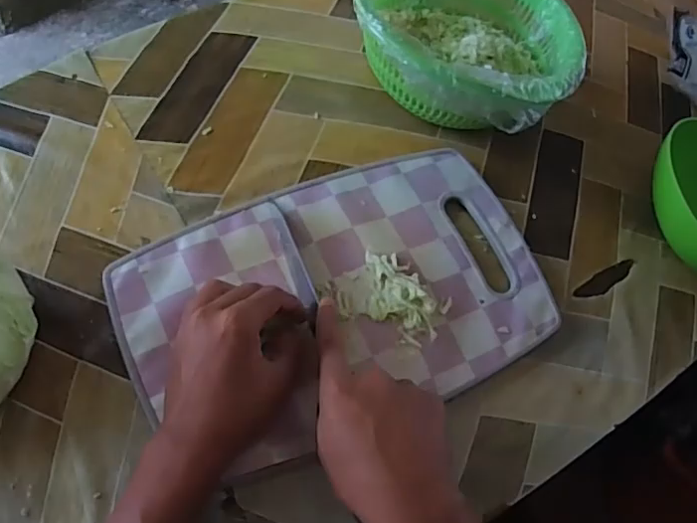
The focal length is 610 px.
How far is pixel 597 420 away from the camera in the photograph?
1.673 feet

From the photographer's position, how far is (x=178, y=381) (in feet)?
1.303

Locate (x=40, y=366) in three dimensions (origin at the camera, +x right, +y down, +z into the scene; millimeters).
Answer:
(-246, 79, 441)

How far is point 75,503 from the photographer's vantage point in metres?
0.398

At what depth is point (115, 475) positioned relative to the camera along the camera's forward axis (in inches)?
16.33

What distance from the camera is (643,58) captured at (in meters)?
0.764

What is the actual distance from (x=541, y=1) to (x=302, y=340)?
439 mm

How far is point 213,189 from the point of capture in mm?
540

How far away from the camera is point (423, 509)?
0.345 meters

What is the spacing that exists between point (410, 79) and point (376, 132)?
9.4 cm

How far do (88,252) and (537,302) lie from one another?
1.296 ft

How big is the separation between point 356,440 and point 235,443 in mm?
88

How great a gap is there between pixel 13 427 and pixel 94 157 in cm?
25.9

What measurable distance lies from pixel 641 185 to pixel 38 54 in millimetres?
2003

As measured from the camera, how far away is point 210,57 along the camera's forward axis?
2.011ft

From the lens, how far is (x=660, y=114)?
72.9cm

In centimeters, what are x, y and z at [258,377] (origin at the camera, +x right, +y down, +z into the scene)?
(-6.2, 7.9, 41.1)

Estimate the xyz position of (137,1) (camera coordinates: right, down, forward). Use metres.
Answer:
(-0.760, -1.022, 2.092)
